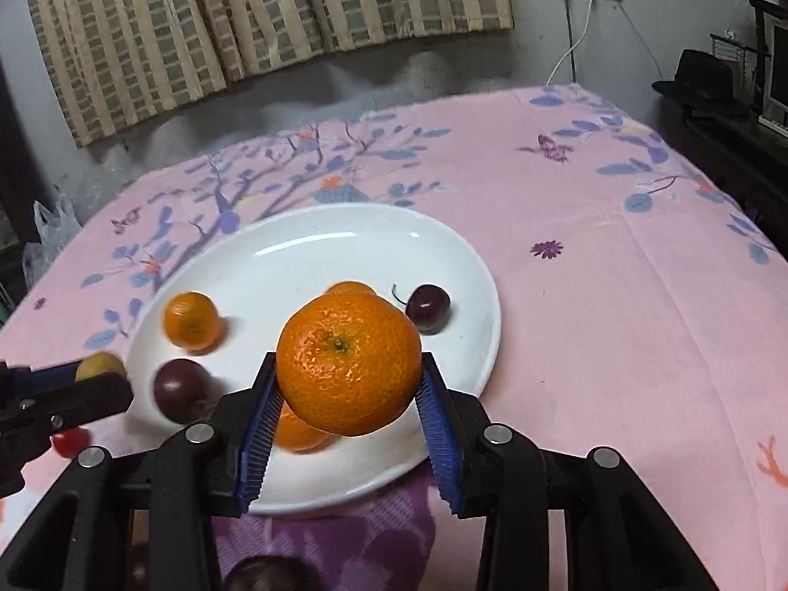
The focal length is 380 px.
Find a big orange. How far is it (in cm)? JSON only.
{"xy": [349, 363], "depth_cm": 10.0}
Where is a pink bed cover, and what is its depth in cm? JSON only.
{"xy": [624, 310], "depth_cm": 19.5}
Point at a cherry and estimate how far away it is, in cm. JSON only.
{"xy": [428, 307], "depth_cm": 21.9}
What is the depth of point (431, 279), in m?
0.26
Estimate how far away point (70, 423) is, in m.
0.10
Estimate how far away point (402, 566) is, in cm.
12.9
